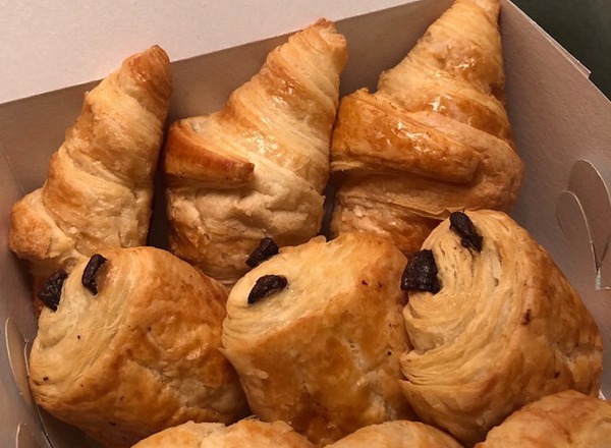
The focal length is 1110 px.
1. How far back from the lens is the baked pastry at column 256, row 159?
I'd estimate 380 mm.
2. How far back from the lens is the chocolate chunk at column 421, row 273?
I'd estimate 346 mm.
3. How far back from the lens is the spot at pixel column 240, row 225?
I'd estimate 386 mm.
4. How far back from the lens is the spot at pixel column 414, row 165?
I'd estimate 379 mm.
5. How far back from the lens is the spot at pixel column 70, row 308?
I'd estimate 357 mm.
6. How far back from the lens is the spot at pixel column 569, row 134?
I'd estimate 411 mm.
